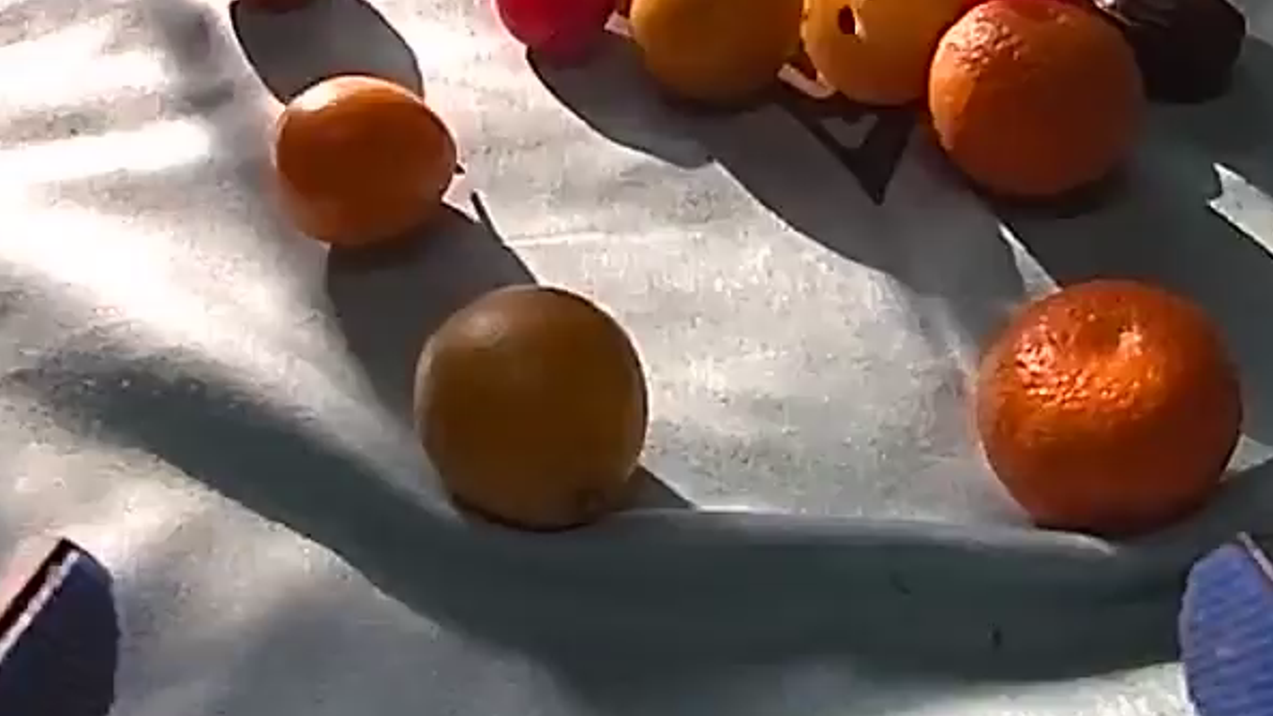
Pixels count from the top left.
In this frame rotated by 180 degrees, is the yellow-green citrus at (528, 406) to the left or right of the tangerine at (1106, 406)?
right
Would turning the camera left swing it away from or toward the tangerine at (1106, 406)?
away from
